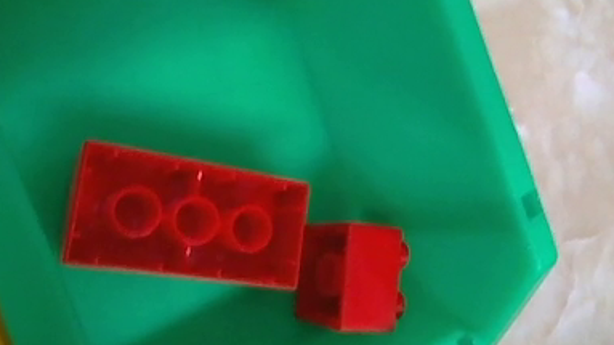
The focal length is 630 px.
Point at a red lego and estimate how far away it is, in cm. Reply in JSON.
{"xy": [149, 212], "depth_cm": 16.6}
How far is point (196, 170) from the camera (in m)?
0.172
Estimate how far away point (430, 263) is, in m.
0.200
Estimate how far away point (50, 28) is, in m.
0.178
